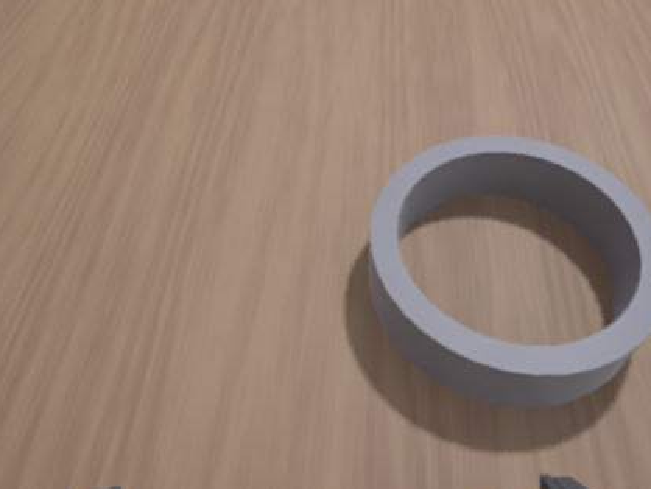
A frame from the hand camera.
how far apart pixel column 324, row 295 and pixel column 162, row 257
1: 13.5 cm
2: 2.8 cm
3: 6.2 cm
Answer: 3
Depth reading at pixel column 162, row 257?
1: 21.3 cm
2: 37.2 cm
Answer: 1
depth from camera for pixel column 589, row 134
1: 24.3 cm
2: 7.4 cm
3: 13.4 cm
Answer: 1
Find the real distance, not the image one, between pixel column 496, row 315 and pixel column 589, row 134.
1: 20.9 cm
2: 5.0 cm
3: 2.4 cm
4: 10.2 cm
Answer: 4
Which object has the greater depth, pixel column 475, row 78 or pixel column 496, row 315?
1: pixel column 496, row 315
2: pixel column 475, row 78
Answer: 2
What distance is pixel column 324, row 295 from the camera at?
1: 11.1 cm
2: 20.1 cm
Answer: 2
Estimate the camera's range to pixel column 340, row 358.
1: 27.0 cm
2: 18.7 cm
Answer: 2
